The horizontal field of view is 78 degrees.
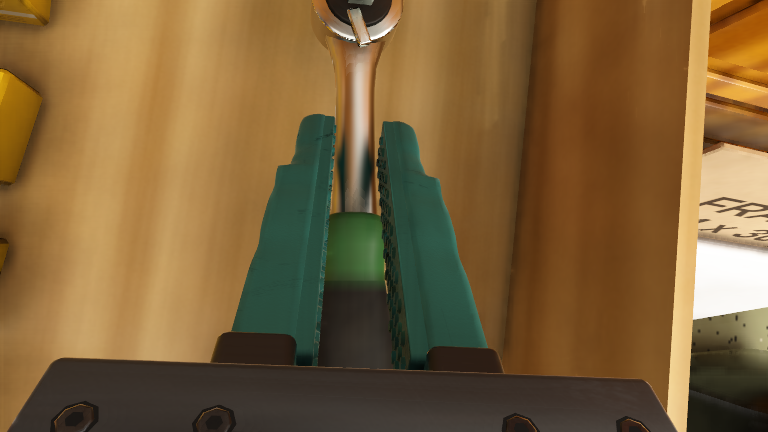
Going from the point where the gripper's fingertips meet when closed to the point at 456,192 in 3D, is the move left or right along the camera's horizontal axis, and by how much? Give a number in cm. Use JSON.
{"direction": "right", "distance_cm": 4.7}

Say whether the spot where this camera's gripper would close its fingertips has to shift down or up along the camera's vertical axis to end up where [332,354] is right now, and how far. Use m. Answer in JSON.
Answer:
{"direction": "down", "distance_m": 0.071}

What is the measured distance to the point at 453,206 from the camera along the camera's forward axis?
24.5 cm

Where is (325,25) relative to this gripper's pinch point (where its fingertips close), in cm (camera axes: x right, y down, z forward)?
(-1.1, -4.2, 0.3)

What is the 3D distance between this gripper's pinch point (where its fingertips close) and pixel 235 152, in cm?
7.9

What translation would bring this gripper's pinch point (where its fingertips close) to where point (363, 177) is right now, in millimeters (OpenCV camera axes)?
(2, 13, 0)

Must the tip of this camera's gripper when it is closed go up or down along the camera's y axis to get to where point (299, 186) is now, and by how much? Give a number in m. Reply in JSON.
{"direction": "down", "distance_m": 0.019}

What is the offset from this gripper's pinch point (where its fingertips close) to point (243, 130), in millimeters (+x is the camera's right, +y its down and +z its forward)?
(-56, -13, 54)

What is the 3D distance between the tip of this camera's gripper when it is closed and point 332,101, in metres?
0.074

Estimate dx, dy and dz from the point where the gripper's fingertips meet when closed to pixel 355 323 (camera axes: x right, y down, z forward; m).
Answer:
(0.000, 0.061, -0.012)

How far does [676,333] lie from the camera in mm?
152

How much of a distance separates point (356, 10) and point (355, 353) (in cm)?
11.8

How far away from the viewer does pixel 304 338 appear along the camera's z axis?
8.0cm

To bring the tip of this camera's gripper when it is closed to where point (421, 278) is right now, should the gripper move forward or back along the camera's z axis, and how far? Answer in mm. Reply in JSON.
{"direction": "back", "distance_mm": 71}

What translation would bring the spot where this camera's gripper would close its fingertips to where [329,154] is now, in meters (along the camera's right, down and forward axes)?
(-0.006, 0.009, -0.030)

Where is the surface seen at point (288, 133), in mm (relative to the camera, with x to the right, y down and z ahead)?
(-45, -39, 225)

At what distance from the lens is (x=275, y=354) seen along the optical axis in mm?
73

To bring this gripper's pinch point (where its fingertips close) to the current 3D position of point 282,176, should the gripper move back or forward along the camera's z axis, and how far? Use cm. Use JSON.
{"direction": "back", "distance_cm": 4.4}
